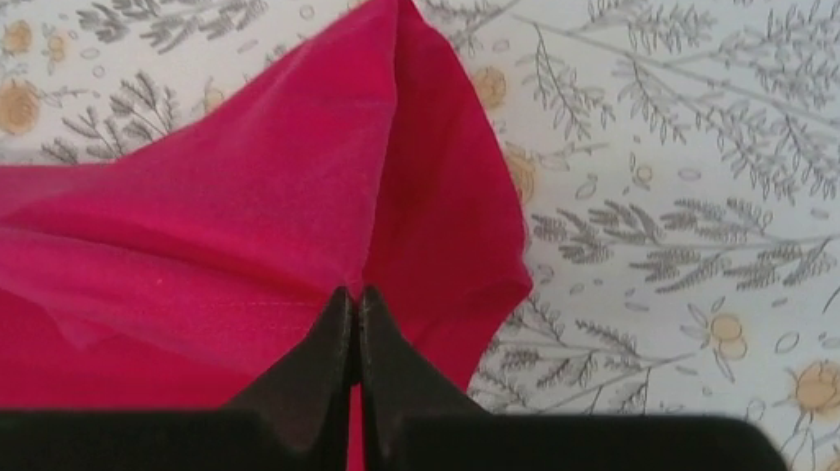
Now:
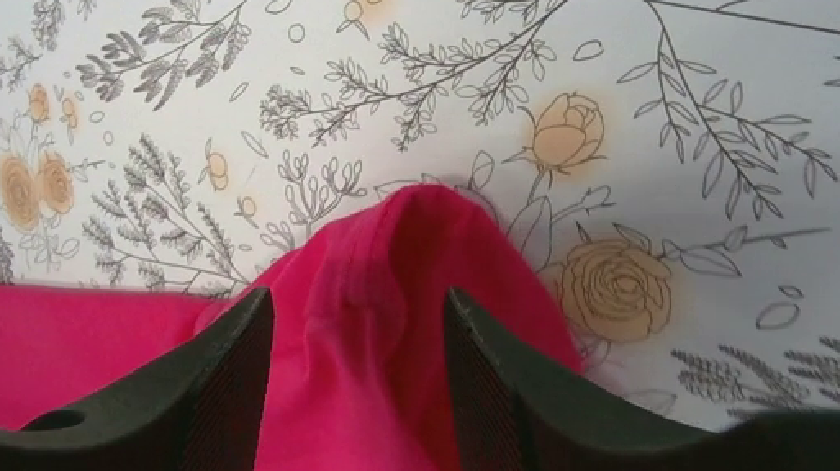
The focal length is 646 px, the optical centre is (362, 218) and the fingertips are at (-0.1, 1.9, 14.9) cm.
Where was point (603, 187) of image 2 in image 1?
[501, 121]
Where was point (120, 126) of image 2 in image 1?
[115, 63]
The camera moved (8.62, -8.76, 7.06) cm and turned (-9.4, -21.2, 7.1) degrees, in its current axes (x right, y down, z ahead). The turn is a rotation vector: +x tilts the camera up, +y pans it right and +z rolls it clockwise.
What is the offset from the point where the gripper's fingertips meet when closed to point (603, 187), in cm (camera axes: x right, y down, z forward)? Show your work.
Same point in image 1: (501, 121)
Lens distortion: small
Without the rotation = (501, 121) rotated by (9.4, 21.2, -7.1) degrees = (776, -57)
Parallax in y = -57 - 187 = -244 px
Pixels from centre = -57 - 218 = -275 px
Depth = (focal length * move down - pixels from centre * move ahead) / parallax = (646 * (-8.76) - (-275) * 7.06) / (-244) = (-5658.96 - (-1941.5)) / (-244) = -3717.46 / (-244) = 15.2 cm
Right of the camera = (x - centre x) * depth / focal length = (603 - 362) * 15.2 / 646 = 5.7 cm
Down from the camera = (y - centre y) * depth / focal length = (187 - 218) * 15.2 / 646 = -0.7 cm
From the fingertips = (right, down, depth) - fingertips = (5.7, -0.7, 15.2) - (-0.1, 1.9, 14.9) = (5.8, -2.6, 0.3) cm
Between the fingers? no
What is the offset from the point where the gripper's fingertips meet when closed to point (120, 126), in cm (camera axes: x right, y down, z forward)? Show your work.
Same point in image 1: (115, 63)
Lens distortion: small
Without the rotation = (115, 63) rotated by (9.4, 21.2, -7.1) degrees = (336, -22)
Parallax in x = 336 - 120 = 216 px
Pixels from centre = 336 - 362 = -26 px
Depth = (focal length * move right - pixels from centre * move ahead) / parallax = (646 * 8.62 - (-26) * 7.06) / 216 = (5568.52 - (-183.56)) / 216 = 5752.08 / 216 = 26.6 cm
Right of the camera = (x - centre x) * depth / focal length = (120 - 362) * 26.6 / 646 = -10.0 cm
Down from the camera = (y - centre y) * depth / focal length = (126 - 218) * 26.6 / 646 = -3.8 cm
From the fingertips = (right, down, depth) - fingertips = (-10.0, -3.8, 26.6) - (-0.1, 1.9, 14.9) = (-9.9, -5.7, 11.7) cm
Between the fingers? no
